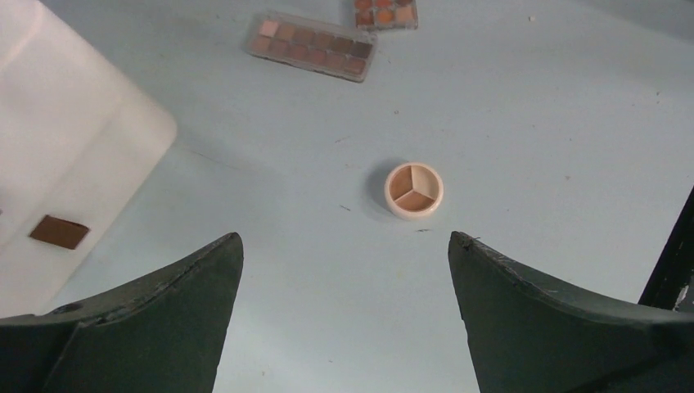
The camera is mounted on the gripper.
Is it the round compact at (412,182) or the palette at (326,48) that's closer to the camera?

round compact

